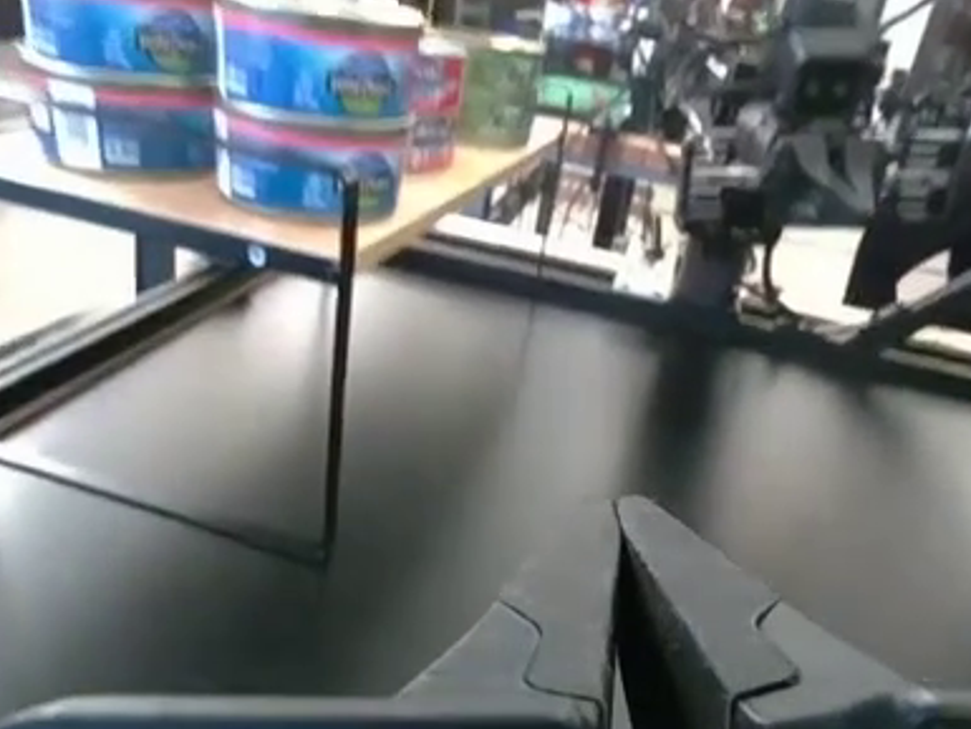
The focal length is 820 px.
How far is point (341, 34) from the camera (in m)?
0.317
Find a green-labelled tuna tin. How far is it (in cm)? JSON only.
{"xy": [503, 56], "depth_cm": 53.8}
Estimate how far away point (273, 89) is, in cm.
32.1
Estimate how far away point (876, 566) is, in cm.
44.8
